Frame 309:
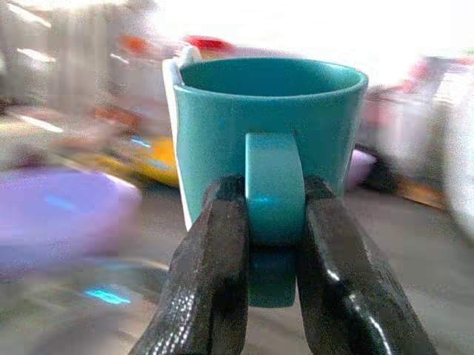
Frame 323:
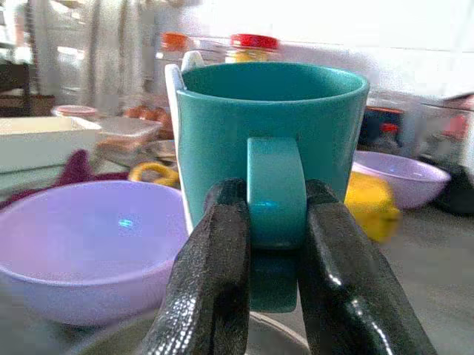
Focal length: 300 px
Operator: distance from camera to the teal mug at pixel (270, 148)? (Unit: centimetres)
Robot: 8.6 centimetres.
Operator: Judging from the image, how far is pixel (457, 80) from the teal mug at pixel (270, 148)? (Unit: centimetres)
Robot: 58.4 centimetres.
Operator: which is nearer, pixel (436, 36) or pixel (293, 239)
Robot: Pixel (293, 239).
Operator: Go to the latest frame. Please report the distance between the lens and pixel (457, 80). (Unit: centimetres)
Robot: 51.7 centimetres.
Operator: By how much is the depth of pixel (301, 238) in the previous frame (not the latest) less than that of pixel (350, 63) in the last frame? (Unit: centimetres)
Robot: 54.5 centimetres.
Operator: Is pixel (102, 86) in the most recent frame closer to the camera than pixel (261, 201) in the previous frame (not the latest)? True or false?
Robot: False.
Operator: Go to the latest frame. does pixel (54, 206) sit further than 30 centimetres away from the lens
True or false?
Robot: False.
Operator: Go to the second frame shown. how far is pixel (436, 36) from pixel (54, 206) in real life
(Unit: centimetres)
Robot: 63.2 centimetres.
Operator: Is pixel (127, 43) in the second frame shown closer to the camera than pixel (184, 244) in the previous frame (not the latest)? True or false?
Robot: False.
